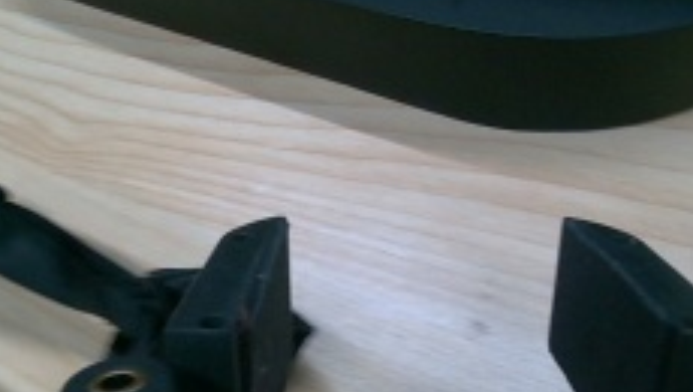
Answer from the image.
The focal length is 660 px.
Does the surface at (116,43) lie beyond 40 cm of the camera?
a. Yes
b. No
b. No
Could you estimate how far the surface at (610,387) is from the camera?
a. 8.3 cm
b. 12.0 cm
a. 8.3 cm
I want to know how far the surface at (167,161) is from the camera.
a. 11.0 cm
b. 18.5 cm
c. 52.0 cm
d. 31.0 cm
b. 18.5 cm
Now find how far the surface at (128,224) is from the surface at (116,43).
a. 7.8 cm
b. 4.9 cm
a. 7.8 cm
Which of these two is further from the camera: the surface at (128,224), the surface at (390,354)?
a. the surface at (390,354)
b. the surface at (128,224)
b. the surface at (128,224)
